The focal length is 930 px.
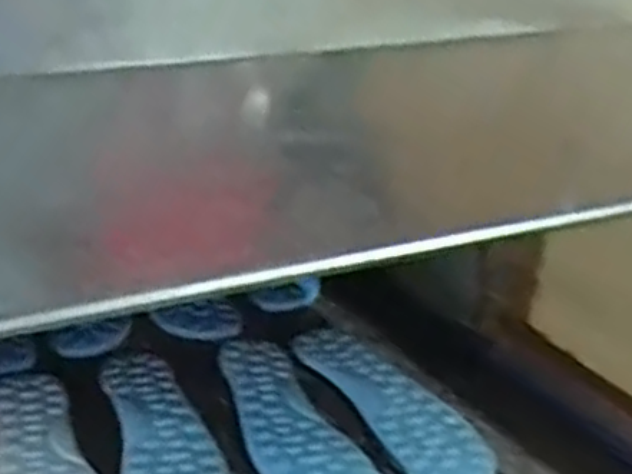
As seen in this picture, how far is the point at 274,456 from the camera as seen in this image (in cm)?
69.8

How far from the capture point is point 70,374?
0.79m

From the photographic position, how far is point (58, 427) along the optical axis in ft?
2.34

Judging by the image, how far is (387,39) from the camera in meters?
0.34

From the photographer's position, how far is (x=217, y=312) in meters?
0.89

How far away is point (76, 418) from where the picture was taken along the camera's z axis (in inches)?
28.81

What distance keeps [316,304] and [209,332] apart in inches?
5.02

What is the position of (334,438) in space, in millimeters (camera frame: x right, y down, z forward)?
(13, 157, 724)

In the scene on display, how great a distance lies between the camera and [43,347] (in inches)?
32.10

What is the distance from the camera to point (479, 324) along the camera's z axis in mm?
896

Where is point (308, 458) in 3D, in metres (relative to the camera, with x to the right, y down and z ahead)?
(-0.006, 0.167, 0.699)

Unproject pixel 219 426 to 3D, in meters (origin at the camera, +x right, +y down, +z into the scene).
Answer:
(-0.077, 0.151, 0.731)

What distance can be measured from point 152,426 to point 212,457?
0.06 m

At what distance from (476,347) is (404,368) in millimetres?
111

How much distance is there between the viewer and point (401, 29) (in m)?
0.34

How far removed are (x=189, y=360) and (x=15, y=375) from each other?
154mm
